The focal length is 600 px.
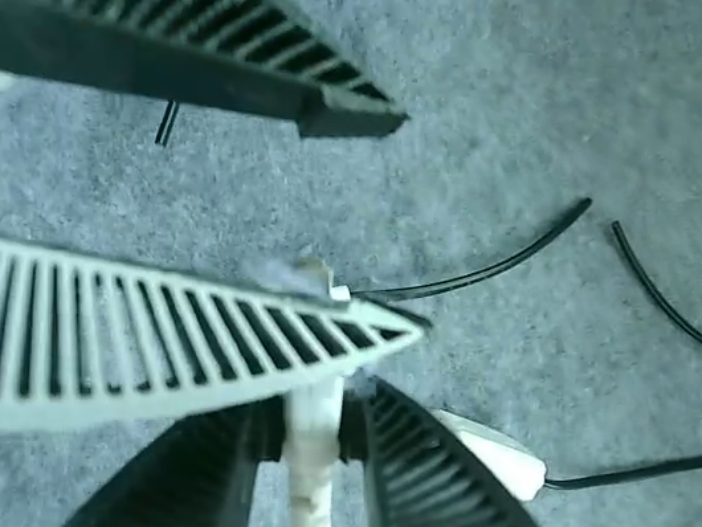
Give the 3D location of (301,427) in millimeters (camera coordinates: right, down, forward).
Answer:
(-10, 33, 119)

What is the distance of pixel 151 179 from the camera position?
0.223m

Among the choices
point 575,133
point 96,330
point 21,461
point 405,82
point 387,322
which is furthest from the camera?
point 575,133

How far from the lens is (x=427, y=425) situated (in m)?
0.111

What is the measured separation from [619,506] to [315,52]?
0.976ft

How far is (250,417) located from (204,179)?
0.450ft

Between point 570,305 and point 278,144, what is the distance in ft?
0.515

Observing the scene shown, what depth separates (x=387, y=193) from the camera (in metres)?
0.252

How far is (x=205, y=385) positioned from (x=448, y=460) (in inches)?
1.68

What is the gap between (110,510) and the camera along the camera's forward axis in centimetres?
8.6

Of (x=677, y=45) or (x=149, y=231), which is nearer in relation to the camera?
(x=149, y=231)

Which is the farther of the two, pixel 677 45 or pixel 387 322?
pixel 677 45

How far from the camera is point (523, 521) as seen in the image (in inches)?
3.38

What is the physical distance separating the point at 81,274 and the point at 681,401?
320mm

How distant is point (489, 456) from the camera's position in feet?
0.809

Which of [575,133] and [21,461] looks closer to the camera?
[21,461]

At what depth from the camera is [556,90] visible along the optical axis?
275 millimetres

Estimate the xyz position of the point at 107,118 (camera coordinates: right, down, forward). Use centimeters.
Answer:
(-8.8, -5.3, 21.7)

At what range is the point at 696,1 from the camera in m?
0.295

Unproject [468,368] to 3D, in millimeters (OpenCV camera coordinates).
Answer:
(53, 48, 272)

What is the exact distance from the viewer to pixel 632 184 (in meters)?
0.293

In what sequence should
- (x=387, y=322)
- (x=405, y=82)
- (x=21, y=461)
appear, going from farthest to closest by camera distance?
(x=405, y=82) > (x=21, y=461) > (x=387, y=322)
